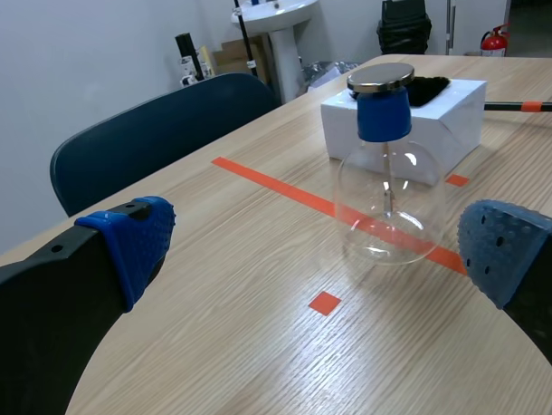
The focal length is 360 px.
How far does the camera sit from point (233,369)?
Answer: 0.8 feet.
Report the depth value at point (24,211).
Answer: 3.9 feet.
Which is the more faraway one, point (153,16) or point (107,46)?
Answer: Point (153,16).
For this image, determine the depth of point (138,62).
Answer: 5.2 feet.
Which object has the greater depth, point (368,313) or point (32,203)?
Answer: Point (32,203).
